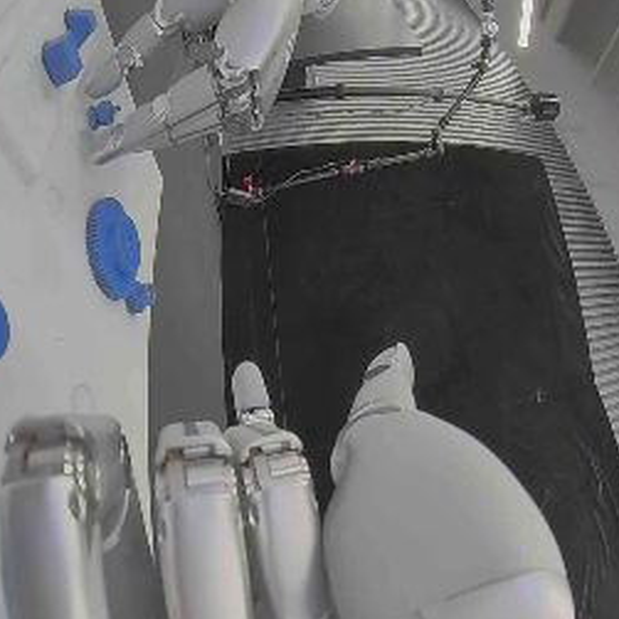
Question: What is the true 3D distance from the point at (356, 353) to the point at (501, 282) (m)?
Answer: Close to 0.634 metres.

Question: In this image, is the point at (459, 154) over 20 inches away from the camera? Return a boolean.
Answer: True

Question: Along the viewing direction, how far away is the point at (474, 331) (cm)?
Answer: Estimated at 108.2 centimetres.

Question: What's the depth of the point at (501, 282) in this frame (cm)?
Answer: That's 115.3 centimetres.

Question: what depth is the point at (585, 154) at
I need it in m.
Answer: 1.687 metres.

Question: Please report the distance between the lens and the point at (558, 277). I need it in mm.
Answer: Depth: 1201 millimetres.

